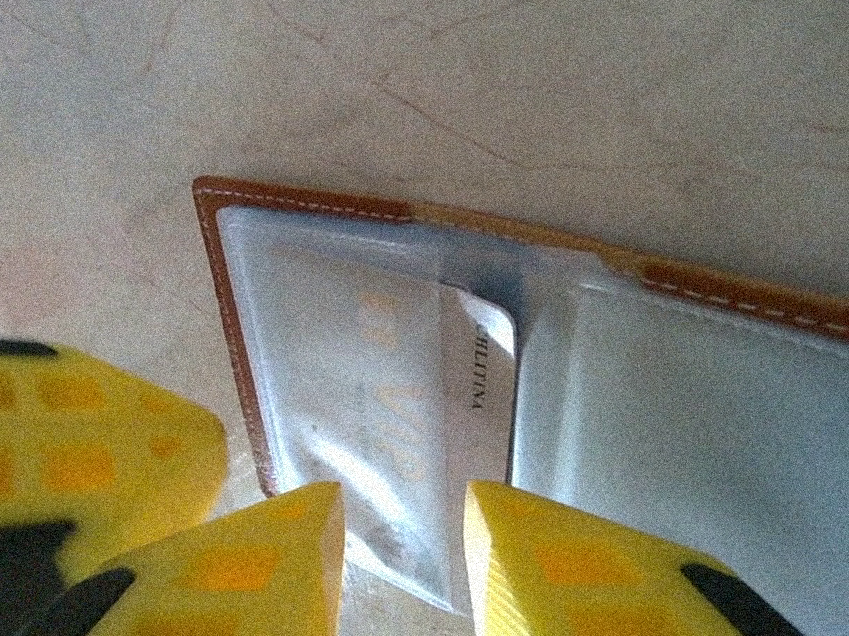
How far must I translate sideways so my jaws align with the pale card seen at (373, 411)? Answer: Left by 0.006 metres
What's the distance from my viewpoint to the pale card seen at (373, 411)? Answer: ~0.117 metres
